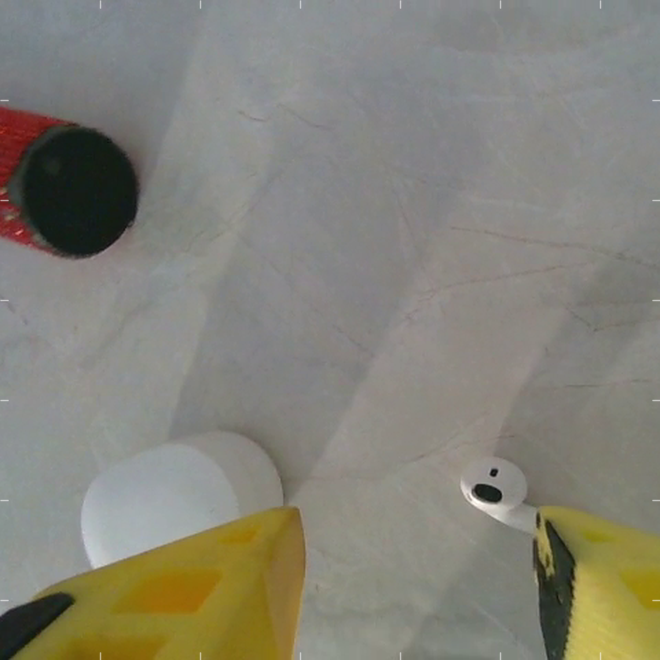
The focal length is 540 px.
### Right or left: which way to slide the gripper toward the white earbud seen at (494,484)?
right

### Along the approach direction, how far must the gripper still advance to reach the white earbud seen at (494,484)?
3.4 cm

